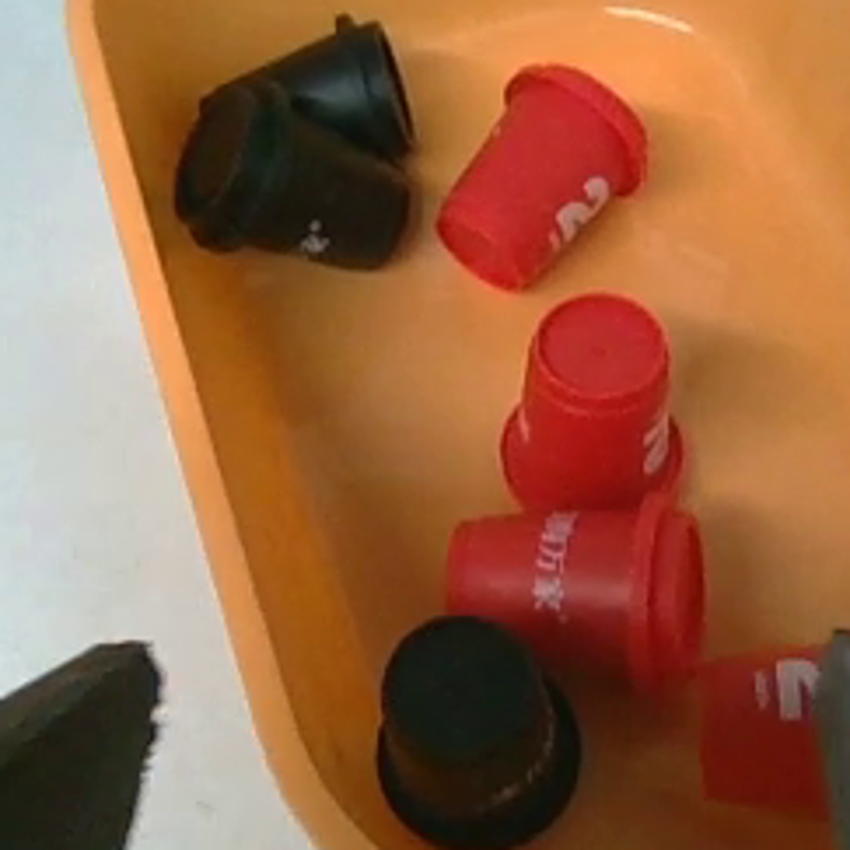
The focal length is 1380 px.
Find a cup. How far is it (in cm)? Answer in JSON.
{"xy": [564, 152], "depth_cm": 29.1}
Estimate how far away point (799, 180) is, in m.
0.32
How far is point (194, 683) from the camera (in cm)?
26.5
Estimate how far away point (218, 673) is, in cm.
26.6
